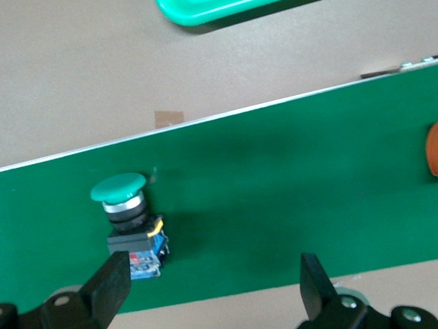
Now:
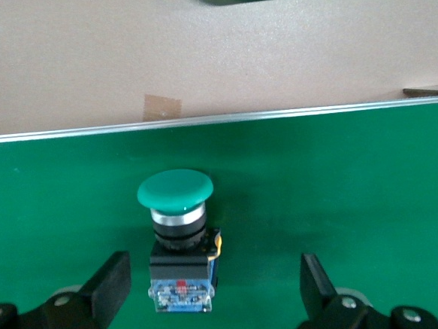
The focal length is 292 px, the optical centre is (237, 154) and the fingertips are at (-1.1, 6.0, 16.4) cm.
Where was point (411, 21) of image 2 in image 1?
[355, 20]
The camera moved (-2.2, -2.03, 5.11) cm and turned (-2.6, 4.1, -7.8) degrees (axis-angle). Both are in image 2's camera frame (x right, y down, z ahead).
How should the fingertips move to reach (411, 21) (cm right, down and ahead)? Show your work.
In image 1: (355, 20)
Lens distortion: small
With the camera's turn undone = (355, 20) rotated by (2.6, -4.1, 7.8) degrees = (351, 24)
Disparity in x = 351 - 411 = -60 px
Pixels from centre = 351 - 237 = 114 px
Depth = (focal length * move right - pixels from centre * move ahead) / disparity = (292 * (-2.2) - 114 * 5.11) / (-60) = (-642.4 - 582.54) / (-60) = -1224.94 / (-60) = 20.4 cm
Right of the camera ~ 12.4 cm
Down from the camera ~ -9.4 cm
From the fingertips = (right, down, depth) - fingertips = (12.4, -9.4, 20.4) - (-1.1, 6.0, 16.4) = (13.5, -15.4, 4.0) cm
Between the fingers? no
